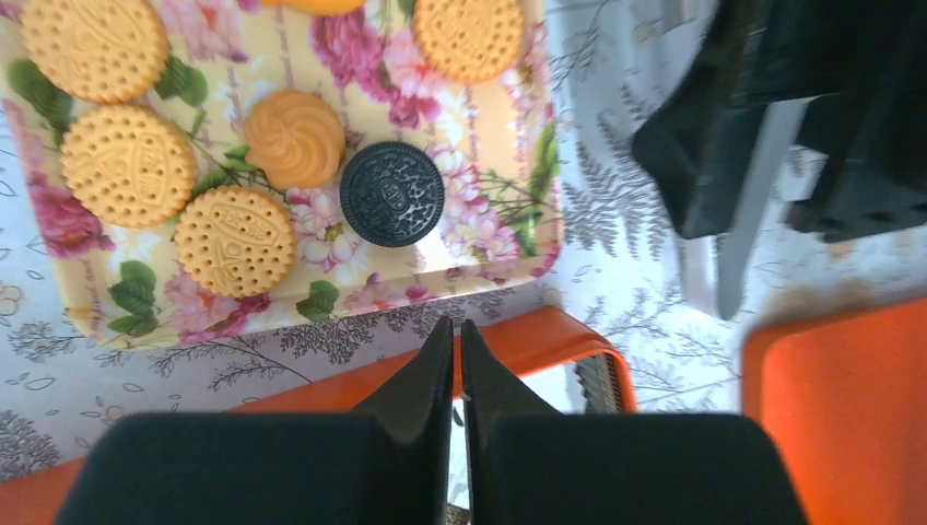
**What's the minimum gripper opening that fits around the swirled orange cookie located at (294, 131), in centimetres?**
4 cm

**How wide is the black cookie located at (390, 179) from the gripper's point of view, in centimetres?**
4 cm

**Estimate the distance from the camera to the floral tray. (in centimetres)**
20 cm

